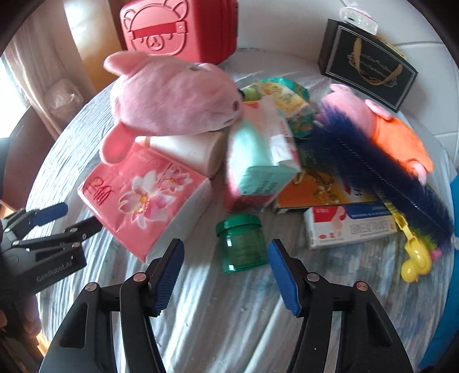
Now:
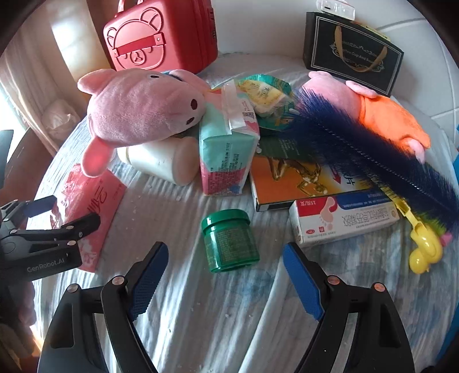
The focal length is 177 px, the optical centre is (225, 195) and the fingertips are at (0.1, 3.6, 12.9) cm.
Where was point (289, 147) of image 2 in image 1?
[307, 155]
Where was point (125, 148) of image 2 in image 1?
[148, 136]
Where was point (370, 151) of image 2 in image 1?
[380, 169]
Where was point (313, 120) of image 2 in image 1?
[333, 134]
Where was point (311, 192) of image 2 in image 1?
[325, 201]
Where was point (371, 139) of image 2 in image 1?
[382, 159]
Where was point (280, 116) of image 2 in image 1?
[301, 123]
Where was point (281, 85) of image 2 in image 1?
[301, 91]
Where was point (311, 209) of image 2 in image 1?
[324, 216]
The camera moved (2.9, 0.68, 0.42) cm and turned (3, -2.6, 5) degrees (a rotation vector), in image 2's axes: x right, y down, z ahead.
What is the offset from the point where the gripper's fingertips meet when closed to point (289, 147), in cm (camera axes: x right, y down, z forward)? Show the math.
In image 1: (307, 155)
Lens distortion: too large to triangulate
Depth by eye ≈ 17.6 cm
Right of the camera ≈ 6.8 cm
Down from the camera ≈ -5.2 cm
Offset = (right, down, depth) − fingertips = (6.8, -5.2, 17.6) − (0.1, 3.6, 12.9) = (6.7, -8.8, 4.7) cm
Would the fingertips close on that exact spot? no
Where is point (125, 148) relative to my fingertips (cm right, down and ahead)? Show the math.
In image 1: (148, 136)
Lens distortion: too large to triangulate
Depth by eye ≈ 16.4 cm
Right of the camera ≈ -10.8 cm
Down from the camera ≈ -5.1 cm
Offset = (right, down, depth) − fingertips = (-10.8, -5.1, 16.4) − (0.1, 3.6, 12.9) = (-10.9, -8.7, 3.5) cm
Would the fingertips close on that exact spot? no
